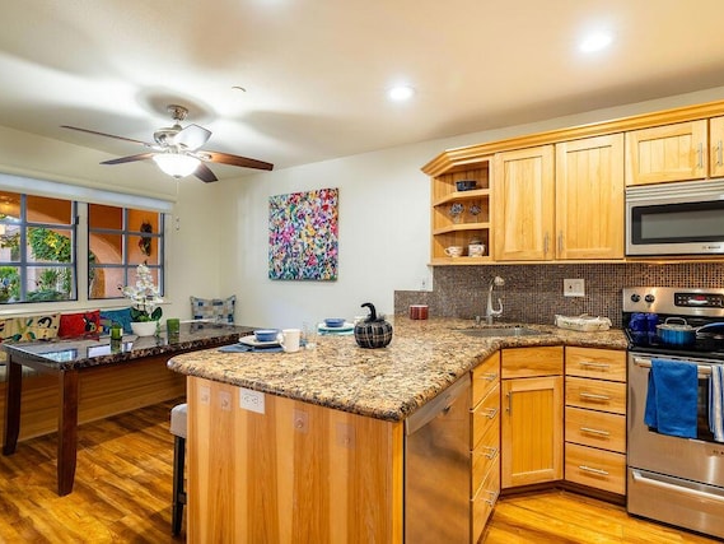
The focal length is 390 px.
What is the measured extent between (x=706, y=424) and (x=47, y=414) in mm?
4379

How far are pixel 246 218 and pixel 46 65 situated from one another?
2502mm

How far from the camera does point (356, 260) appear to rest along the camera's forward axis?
3744 mm

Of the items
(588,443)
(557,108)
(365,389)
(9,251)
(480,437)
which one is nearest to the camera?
(365,389)

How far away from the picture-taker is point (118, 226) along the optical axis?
13.0 feet

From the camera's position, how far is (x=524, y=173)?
2.64m

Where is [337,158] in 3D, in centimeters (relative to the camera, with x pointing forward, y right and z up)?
(387, -24, 111)

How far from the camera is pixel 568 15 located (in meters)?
1.71

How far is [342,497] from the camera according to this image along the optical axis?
1.13 metres

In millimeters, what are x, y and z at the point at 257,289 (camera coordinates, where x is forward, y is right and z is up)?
(4474, -1185, -203)

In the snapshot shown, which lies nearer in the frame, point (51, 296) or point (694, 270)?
point (694, 270)

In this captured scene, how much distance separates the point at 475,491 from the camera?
1.75 metres

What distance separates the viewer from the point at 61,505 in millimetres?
2183

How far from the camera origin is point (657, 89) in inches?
94.6

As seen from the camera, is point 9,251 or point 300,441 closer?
point 300,441

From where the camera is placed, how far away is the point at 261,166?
2841 mm

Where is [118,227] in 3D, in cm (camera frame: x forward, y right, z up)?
(398, -245, 45)

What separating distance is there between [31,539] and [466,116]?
348 cm

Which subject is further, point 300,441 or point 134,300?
point 134,300

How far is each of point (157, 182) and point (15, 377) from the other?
2.20m

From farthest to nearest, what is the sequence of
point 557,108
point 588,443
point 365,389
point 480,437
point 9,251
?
point 9,251
point 557,108
point 588,443
point 480,437
point 365,389

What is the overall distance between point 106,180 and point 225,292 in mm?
1706

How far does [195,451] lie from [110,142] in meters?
3.05
